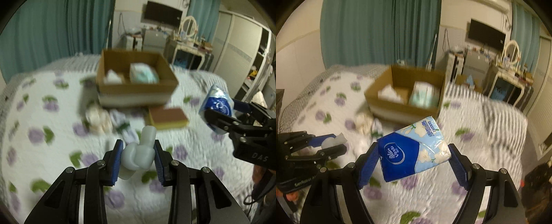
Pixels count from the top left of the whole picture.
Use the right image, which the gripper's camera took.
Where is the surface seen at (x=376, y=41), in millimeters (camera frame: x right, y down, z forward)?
(-621, -1230, 1370)

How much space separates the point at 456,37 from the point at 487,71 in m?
0.856

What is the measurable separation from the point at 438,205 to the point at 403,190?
0.092 m

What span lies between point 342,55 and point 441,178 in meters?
1.480

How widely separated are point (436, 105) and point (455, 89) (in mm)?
194

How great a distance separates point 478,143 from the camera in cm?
24.4

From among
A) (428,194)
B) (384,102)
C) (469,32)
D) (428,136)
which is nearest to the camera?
(428,136)

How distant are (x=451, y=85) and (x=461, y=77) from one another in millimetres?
1253

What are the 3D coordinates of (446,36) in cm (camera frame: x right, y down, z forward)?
(60.4, -148.4, 151.5)

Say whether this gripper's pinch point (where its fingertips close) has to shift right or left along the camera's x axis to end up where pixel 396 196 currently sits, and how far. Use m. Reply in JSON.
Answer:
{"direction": "left", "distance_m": 0.040}

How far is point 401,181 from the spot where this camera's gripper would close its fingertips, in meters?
0.158

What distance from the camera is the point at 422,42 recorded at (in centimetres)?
178.4

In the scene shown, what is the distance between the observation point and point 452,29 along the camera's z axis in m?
1.373

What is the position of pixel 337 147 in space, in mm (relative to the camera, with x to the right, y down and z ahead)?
(-117, 48, 126)

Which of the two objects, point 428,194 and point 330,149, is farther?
point 428,194

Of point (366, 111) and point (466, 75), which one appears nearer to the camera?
point (366, 111)

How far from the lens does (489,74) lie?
154.4 cm

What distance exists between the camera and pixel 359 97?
399 millimetres

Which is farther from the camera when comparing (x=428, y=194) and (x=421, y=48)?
(x=421, y=48)

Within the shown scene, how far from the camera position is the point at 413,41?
5.908ft

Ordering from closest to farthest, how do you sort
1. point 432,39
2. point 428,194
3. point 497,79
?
point 428,194 → point 497,79 → point 432,39

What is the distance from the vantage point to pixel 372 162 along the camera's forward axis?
0.273ft

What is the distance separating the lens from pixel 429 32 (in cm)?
160.1

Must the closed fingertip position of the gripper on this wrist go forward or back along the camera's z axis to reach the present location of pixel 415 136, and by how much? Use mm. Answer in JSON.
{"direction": "back", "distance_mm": 25}

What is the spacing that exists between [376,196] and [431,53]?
2212mm

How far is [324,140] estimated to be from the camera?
134 millimetres

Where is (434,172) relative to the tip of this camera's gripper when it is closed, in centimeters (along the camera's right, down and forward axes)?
(4.8, 9.8, 9.3)
